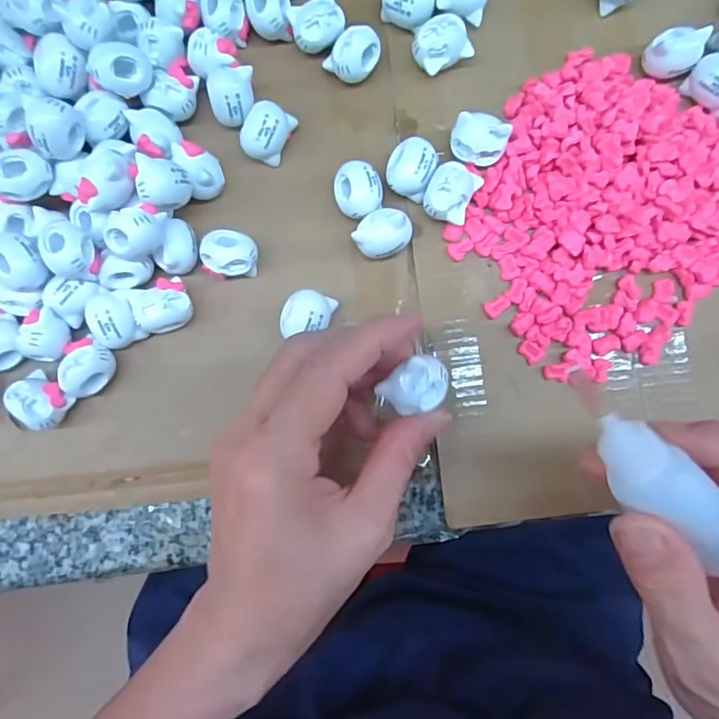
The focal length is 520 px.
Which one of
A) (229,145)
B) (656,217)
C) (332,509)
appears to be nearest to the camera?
(332,509)

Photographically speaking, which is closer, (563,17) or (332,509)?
(332,509)

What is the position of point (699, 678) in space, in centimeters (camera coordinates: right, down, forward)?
(10.8, 10.2, 16.6)

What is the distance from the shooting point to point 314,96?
0.26 metres

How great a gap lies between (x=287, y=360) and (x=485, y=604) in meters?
0.28

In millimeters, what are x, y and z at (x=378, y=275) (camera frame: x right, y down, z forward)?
(9, -41, 256)

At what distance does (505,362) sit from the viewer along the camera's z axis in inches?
9.78

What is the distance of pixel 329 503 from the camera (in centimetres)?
18.2

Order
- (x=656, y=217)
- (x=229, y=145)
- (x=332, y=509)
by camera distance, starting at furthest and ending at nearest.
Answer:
1. (x=229, y=145)
2. (x=656, y=217)
3. (x=332, y=509)

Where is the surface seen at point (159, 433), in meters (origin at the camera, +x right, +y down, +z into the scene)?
(-0.096, 0.036, 0.252)

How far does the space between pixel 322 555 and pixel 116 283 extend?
0.16 metres

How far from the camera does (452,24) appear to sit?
0.24 m

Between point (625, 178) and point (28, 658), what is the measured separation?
1.28m

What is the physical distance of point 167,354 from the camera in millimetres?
254

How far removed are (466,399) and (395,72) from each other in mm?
166

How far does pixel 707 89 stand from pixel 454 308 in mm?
156

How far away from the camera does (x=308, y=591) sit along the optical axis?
17.6 cm

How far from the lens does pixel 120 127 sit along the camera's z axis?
0.802 ft

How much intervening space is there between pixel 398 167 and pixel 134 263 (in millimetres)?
130

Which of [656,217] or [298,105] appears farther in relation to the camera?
[298,105]

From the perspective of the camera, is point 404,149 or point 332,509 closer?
point 332,509

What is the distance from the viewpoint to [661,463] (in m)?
0.15

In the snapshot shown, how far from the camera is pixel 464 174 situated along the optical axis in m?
0.24
